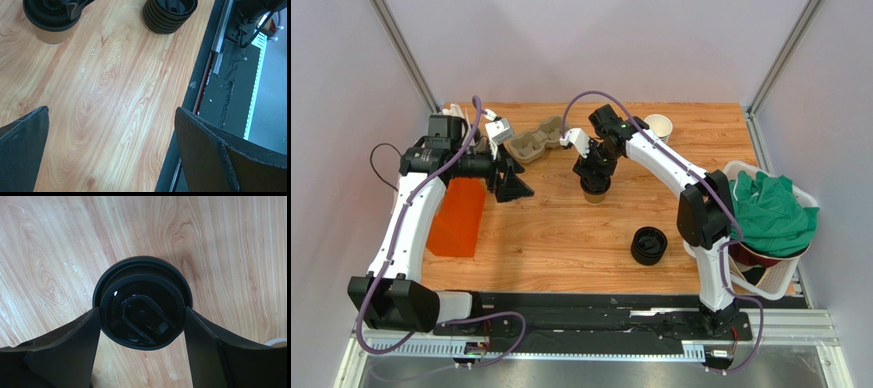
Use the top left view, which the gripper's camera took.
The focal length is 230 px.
Moving straight along its axis, the tool tip reaches the level of the takeout coffee at pixel 54,35 after 216 mm.
The left/right displacement of the takeout coffee at pixel 54,35 relative to the tool tip is 95 mm to the left.
